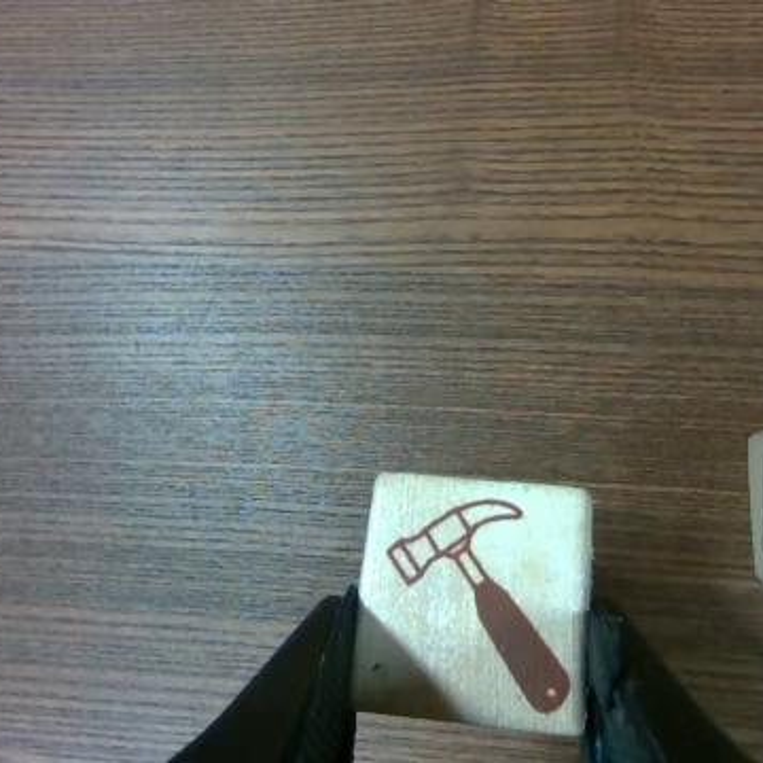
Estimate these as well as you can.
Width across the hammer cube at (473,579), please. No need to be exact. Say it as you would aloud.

three centimetres

